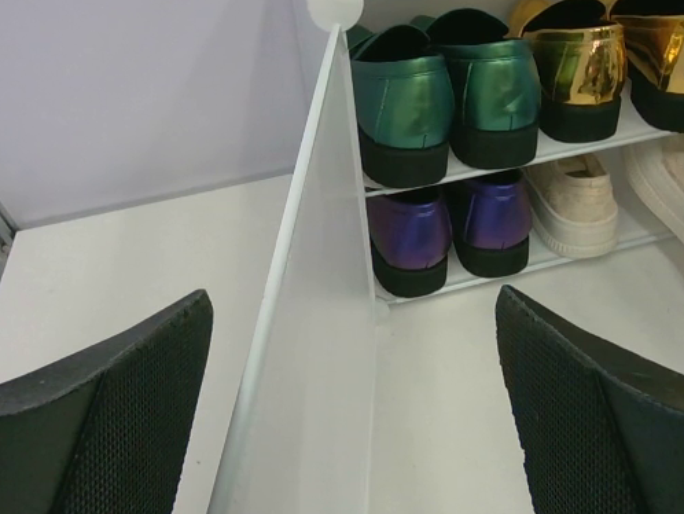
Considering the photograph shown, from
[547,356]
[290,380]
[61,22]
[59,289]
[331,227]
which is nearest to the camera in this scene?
[547,356]

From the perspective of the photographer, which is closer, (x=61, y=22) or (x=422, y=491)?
(x=422, y=491)

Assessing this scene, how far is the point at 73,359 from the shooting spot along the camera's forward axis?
0.099 m

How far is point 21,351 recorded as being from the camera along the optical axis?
58.0 centimetres

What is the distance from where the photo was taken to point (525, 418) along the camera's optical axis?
0.123 m

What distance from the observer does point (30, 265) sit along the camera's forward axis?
666 mm

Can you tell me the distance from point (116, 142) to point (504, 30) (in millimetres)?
485

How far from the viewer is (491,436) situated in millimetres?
462

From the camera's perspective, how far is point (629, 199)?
0.613 meters

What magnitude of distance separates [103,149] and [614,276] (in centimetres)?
62.6

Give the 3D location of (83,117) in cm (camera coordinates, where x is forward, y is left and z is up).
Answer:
(65.2, 31.5, 17.0)

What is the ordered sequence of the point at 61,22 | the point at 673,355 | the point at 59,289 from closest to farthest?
the point at 673,355 → the point at 61,22 → the point at 59,289

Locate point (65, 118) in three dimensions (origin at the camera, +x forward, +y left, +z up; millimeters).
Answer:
(649, 335, 168)

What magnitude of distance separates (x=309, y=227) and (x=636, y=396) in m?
0.154

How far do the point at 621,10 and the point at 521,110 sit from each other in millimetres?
185

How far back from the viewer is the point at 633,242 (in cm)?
58.1

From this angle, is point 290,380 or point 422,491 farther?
point 422,491

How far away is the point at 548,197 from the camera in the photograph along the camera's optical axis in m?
0.550

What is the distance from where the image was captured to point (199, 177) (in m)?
0.745

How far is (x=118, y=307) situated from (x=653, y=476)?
610 mm

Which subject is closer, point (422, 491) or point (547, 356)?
point (547, 356)

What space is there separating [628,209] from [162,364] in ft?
2.023

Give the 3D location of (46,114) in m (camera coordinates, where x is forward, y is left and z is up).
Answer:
(0.640, 0.354, 0.170)
